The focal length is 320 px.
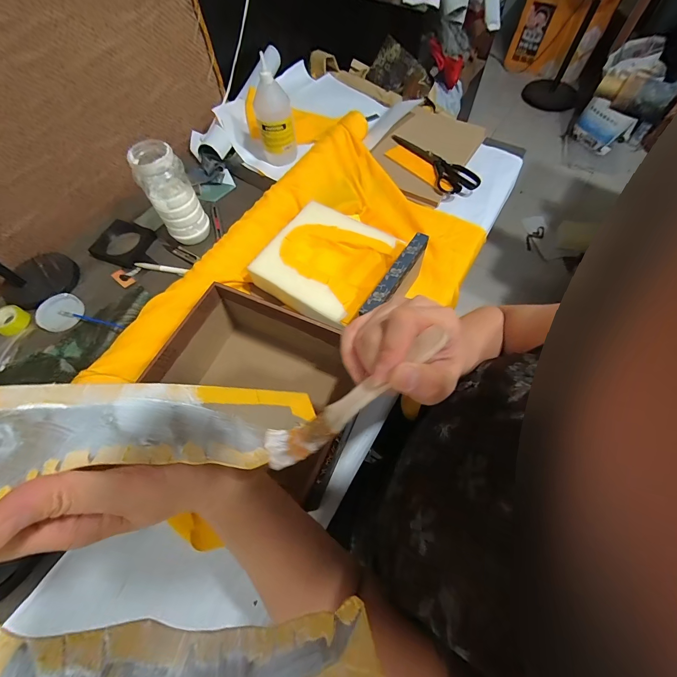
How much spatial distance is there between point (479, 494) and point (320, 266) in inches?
16.43

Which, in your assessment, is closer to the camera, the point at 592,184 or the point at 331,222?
the point at 331,222

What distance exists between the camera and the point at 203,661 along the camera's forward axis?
13.8cm

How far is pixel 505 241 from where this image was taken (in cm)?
148.8

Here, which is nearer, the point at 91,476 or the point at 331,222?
the point at 91,476

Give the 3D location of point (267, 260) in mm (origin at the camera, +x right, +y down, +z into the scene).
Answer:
(-120, -133, 543)

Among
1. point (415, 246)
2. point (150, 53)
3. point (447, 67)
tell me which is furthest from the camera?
point (447, 67)

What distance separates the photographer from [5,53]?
1.597 feet

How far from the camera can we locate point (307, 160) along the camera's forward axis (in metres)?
0.664

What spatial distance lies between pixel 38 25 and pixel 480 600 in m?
0.904

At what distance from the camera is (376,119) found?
816 mm

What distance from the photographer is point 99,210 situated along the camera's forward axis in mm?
686

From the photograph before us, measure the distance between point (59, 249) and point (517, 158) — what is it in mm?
1012

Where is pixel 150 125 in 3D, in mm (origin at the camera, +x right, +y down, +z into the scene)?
(-407, -462, 694)

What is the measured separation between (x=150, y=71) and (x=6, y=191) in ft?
1.173

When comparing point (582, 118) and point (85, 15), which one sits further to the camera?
point (582, 118)

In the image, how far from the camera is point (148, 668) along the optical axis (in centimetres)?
12.9

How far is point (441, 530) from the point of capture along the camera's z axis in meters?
0.248

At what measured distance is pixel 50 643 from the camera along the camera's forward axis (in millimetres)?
119

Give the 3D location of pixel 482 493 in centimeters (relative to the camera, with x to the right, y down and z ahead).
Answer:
(10.8, 11.6, 24.0)

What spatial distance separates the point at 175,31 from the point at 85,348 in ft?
2.149

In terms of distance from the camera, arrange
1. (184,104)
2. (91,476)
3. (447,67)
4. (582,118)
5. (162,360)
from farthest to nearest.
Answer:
1. (582,118)
2. (447,67)
3. (184,104)
4. (162,360)
5. (91,476)

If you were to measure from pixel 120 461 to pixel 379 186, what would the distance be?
67.5cm
